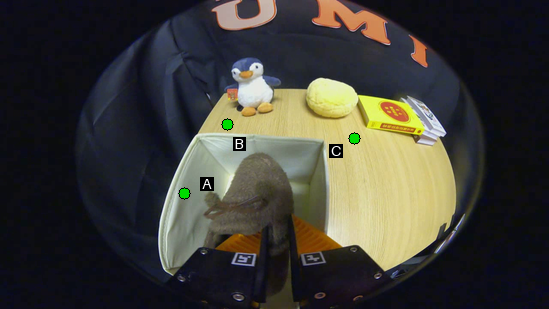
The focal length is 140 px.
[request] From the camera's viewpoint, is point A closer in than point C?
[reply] Yep
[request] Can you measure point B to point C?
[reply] 0.419 m
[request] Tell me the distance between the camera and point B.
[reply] 0.453 m
